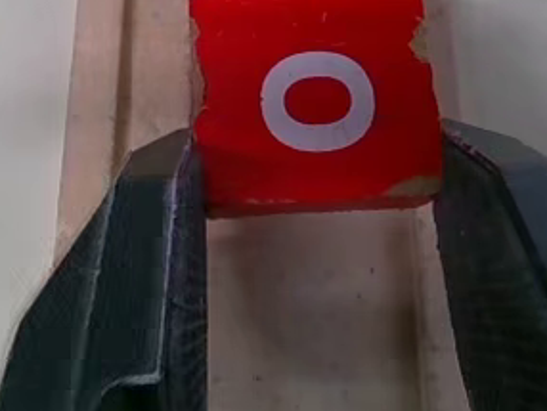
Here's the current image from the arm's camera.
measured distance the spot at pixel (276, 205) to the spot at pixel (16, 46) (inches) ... 2.2
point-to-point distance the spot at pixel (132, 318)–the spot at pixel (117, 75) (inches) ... 2.4
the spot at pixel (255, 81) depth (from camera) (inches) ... 3.7
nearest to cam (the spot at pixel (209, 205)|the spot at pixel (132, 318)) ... spot at pixel (132, 318)
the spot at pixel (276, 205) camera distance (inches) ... 3.6
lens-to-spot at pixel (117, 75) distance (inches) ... 4.6
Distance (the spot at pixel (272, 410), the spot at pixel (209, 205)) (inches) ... 1.3
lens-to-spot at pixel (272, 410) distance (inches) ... 4.2
